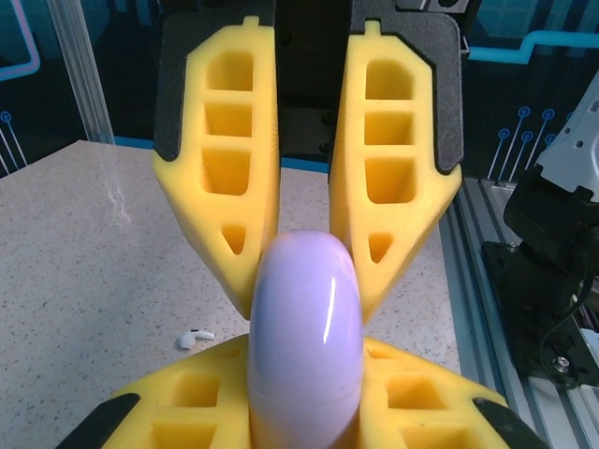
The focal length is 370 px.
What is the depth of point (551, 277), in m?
0.349
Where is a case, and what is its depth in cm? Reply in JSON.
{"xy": [304, 338], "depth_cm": 5.6}
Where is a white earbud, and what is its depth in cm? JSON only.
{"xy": [191, 339], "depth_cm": 33.7}
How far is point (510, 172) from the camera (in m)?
0.636
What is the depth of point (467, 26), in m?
0.116
